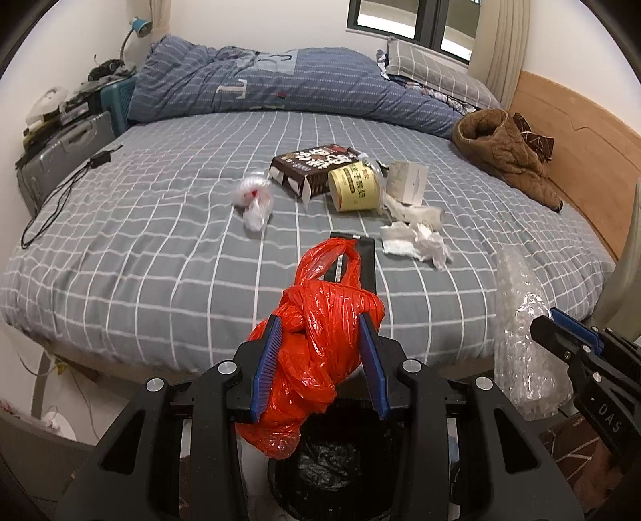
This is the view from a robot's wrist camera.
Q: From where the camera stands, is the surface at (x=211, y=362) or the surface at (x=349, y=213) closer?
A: Of the two, the surface at (x=211, y=362) and the surface at (x=349, y=213), the one nearest the camera is the surface at (x=211, y=362).
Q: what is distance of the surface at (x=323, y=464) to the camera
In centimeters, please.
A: From the viewpoint of this photo, the surface at (x=323, y=464) is 47.9 centimeters away.
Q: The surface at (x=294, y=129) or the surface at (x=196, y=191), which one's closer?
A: Between the surface at (x=294, y=129) and the surface at (x=196, y=191), the nearer to the camera turns out to be the surface at (x=196, y=191).
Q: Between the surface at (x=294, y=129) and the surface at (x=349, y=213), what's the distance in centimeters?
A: The estimated distance from the surface at (x=349, y=213) to the surface at (x=294, y=129) is 48.1 centimeters.
